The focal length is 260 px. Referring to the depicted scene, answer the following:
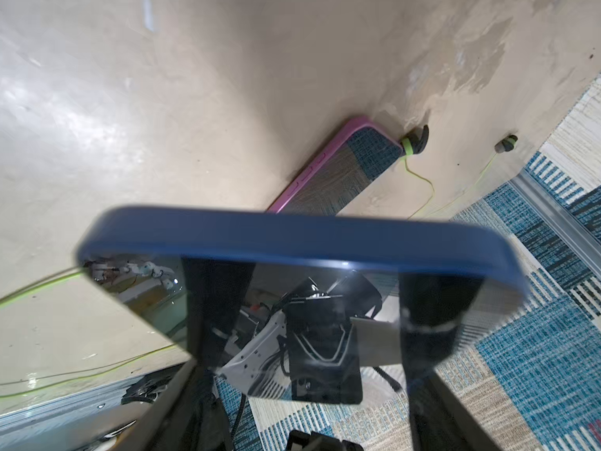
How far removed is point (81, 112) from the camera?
9.2 cm

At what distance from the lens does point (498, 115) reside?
0.244 m

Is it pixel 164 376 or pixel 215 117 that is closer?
pixel 215 117

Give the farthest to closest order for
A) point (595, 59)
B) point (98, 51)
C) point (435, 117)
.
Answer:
point (595, 59), point (435, 117), point (98, 51)

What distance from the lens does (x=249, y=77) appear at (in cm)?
10.7

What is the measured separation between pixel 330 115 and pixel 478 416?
678 mm

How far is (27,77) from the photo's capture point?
0.079 meters

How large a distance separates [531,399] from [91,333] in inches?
28.49

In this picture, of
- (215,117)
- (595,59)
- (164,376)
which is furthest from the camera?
(164,376)

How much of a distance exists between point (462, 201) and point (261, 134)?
1.597 ft

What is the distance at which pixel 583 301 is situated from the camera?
49.2 centimetres

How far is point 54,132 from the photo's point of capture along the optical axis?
0.307 feet

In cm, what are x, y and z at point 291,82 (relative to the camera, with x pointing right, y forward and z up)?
(-0.4, 11.6, 6.0)

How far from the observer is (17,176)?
0.329ft

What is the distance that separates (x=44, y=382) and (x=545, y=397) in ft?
2.525

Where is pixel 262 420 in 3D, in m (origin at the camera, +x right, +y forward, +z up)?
(-0.101, 0.731, -0.492)

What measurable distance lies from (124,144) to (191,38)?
0.048m

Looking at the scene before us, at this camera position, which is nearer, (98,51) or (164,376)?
(98,51)

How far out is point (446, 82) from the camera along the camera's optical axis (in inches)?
6.49

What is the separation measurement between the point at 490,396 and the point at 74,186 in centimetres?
72.7

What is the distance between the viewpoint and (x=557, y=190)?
0.495 m

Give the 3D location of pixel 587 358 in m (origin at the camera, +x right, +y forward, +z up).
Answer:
(0.551, 0.475, -0.239)

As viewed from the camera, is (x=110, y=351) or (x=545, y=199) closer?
(x=110, y=351)
